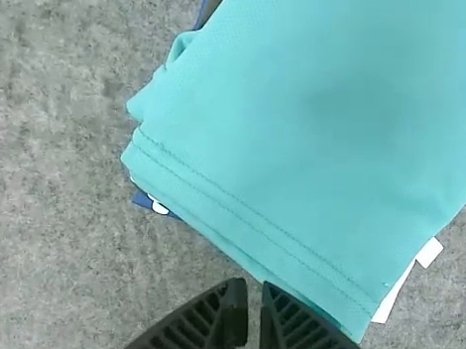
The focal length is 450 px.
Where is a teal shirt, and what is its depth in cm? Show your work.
Position in the image: (347, 141)
Endpoints: (218, 7), (459, 210)
Apparent size = √((459 − 218)² + (210 − 7)²) = 315 px
True size ≈ 14.0 cm
Depth = focal length × true size ÷ apparent size = 450 × 14.0 ÷ 315 = 20.0 cm
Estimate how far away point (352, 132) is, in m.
0.20
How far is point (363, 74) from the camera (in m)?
0.20
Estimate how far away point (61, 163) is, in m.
0.26
